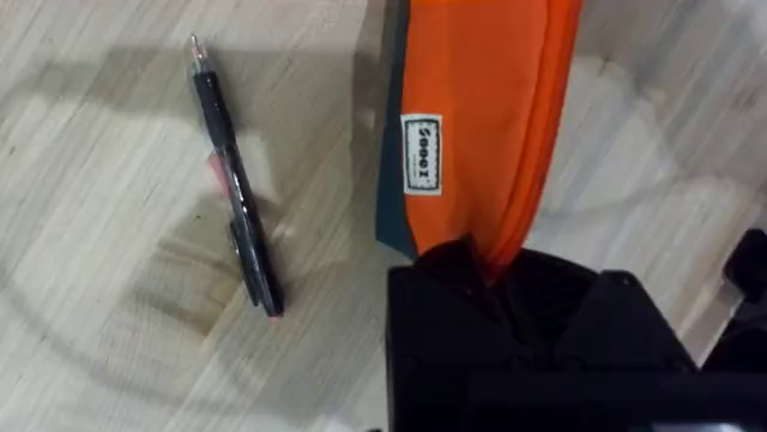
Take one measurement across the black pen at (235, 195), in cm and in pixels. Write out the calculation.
Actual size ≈ 14.0 cm
Edge pixels: (192, 50), (272, 316)
Size in the image = √((272 - 192)² + (316 - 50)²) = 278 px
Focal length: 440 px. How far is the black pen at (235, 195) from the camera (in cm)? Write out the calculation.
Depth = focal length × actual size / size in the image = 440 × 14.0 / 278 = 22.2 cm
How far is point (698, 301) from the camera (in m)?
0.350
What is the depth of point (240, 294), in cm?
23.7
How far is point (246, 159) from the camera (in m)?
0.227
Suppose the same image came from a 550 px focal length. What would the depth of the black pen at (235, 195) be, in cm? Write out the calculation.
Depth = focal length × actual size / size in the image = 550 × 14.0 / 278 = 27.7 cm
